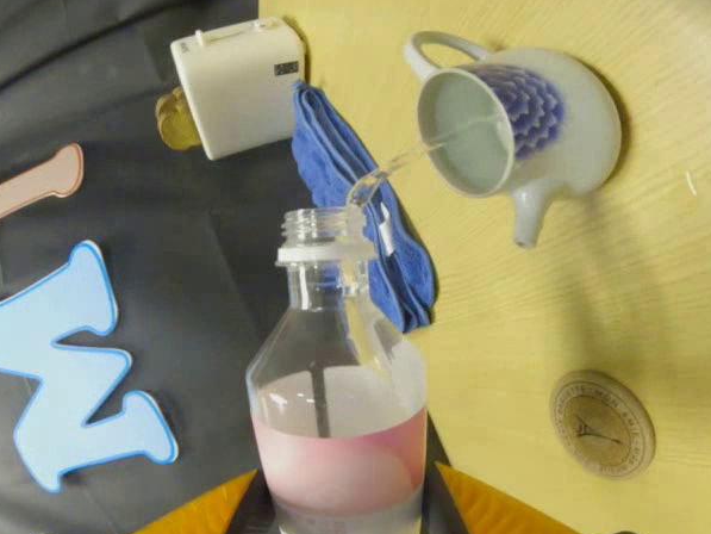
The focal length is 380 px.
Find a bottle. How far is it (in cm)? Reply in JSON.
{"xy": [337, 366], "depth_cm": 10.3}
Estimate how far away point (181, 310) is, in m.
0.462
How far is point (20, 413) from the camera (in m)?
0.403
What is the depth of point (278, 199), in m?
0.505
